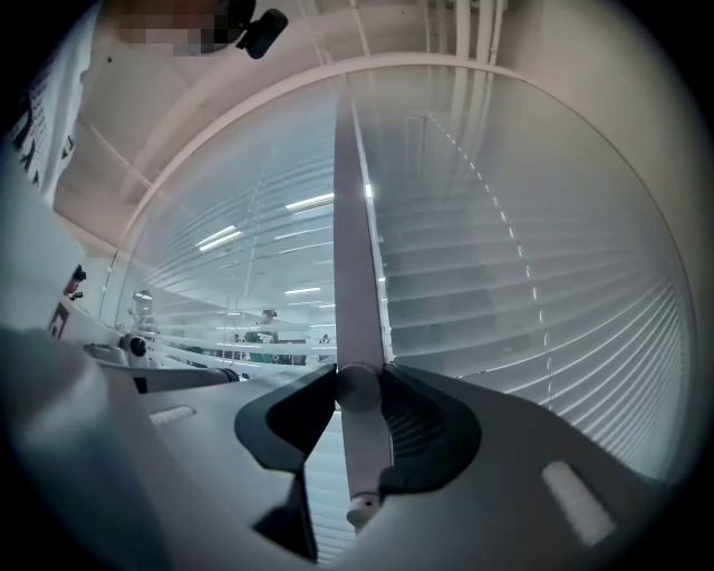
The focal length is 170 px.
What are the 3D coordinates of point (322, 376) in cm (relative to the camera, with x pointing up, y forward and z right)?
(-5.2, 8.5, -2.0)

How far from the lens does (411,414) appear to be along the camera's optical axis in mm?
65

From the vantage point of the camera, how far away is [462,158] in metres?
0.197

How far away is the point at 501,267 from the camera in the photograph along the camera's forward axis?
0.146m

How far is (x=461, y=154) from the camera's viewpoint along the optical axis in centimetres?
20.0

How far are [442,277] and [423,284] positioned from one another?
21mm

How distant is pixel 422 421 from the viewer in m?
0.057

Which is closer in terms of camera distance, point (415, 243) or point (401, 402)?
point (401, 402)

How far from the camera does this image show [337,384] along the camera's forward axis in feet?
0.323

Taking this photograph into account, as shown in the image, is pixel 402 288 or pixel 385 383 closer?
pixel 385 383

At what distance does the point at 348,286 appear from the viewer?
11.7 cm

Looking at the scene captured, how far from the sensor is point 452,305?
14.7 centimetres

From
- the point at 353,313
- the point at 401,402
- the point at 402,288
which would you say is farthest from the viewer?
the point at 402,288

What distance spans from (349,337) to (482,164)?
29.9 centimetres

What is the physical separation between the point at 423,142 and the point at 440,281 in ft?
0.813

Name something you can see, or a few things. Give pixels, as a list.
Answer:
- tilt wand [363, 446]

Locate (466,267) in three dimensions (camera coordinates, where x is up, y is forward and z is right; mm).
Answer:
(16, 154, 110)

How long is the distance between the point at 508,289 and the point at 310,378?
0.193 meters
